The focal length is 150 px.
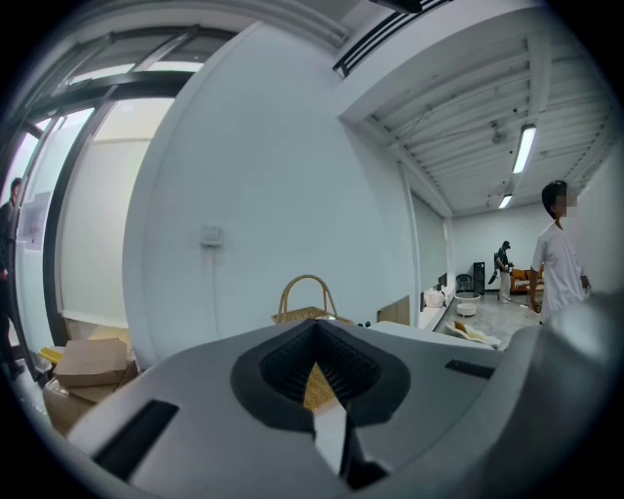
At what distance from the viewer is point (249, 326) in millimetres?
575

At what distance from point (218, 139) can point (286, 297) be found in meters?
0.798

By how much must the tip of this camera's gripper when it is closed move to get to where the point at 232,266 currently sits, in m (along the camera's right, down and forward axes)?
(-0.356, 0.025, 0.461)

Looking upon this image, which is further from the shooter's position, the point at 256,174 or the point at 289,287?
the point at 256,174

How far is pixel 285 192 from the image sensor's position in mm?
740

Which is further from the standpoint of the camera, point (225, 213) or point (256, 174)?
point (256, 174)

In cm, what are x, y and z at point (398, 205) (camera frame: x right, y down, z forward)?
(93.3, -48.2, 149.3)

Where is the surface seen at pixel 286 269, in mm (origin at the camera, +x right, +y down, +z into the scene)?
(-141, 105, 705)

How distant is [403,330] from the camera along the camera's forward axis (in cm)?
62.3

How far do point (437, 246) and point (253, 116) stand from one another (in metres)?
4.296

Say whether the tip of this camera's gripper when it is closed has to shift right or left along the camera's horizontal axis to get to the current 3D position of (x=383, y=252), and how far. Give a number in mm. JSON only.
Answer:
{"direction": "right", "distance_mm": 582}

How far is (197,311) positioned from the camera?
0.470 metres

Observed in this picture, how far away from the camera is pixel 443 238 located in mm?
3719

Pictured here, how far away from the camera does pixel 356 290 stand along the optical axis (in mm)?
965

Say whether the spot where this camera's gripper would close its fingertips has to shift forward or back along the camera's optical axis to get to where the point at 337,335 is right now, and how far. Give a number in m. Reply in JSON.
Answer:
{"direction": "back", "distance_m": 0.026}

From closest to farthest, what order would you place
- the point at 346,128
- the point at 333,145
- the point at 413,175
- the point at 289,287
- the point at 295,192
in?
the point at 289,287, the point at 295,192, the point at 333,145, the point at 346,128, the point at 413,175

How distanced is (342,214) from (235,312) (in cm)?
82.7

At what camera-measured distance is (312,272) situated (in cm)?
78.5

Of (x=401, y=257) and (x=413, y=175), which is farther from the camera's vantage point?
(x=413, y=175)

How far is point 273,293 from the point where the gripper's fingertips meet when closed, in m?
0.604

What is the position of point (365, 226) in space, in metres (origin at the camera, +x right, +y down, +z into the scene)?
(0.381, -0.163, 1.083)

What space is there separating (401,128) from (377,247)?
161.7 centimetres

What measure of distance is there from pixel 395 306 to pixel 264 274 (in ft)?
3.964

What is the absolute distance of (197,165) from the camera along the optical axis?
50.2 cm

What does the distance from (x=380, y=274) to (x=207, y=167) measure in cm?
133.4

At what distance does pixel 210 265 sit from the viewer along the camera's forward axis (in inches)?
20.53

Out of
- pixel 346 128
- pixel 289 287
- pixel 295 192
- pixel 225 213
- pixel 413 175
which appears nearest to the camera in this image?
pixel 289 287
